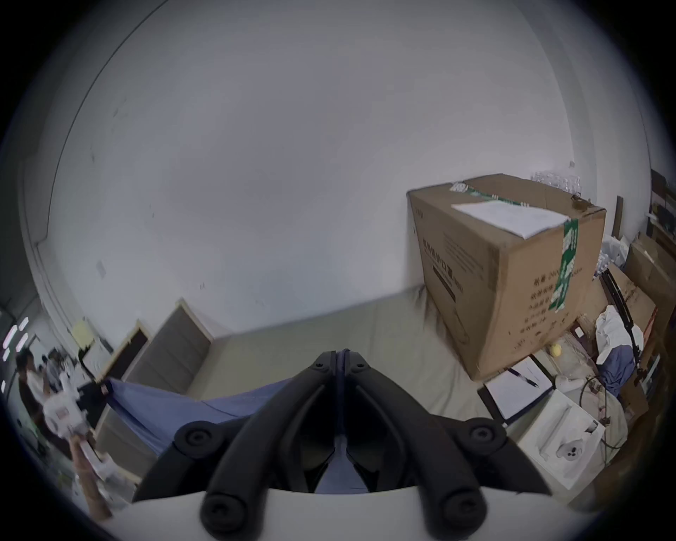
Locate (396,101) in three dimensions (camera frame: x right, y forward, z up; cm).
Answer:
(24.4, 61.0, 69.7)

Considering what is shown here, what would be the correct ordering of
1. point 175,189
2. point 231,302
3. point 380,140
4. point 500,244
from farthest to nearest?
point 231,302, point 175,189, point 380,140, point 500,244

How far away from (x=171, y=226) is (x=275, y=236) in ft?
2.205

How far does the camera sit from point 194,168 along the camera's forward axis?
742 mm

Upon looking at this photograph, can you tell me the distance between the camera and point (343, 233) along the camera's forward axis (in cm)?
91.4

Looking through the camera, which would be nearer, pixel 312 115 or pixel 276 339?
pixel 312 115

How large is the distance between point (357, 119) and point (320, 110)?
0.156 metres

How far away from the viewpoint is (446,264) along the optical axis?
60.3cm

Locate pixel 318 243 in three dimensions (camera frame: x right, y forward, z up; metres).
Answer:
(-0.093, 0.939, 0.128)

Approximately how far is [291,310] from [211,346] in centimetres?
72.0

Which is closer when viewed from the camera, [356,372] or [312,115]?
[356,372]

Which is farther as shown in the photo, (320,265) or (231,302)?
(231,302)

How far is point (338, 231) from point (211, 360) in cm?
112.6

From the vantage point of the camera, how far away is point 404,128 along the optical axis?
0.670 meters

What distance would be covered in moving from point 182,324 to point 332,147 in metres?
1.373

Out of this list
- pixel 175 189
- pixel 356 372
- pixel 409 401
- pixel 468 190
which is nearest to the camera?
pixel 409 401

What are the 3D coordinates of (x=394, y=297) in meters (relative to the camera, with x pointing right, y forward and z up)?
(0.299, 1.021, -0.141)

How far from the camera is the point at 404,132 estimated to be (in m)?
0.680

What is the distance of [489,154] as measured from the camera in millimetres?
679

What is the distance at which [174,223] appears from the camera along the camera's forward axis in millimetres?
877

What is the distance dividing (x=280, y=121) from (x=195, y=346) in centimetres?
141.4

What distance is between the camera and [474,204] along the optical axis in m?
0.485

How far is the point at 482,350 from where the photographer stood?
425 millimetres
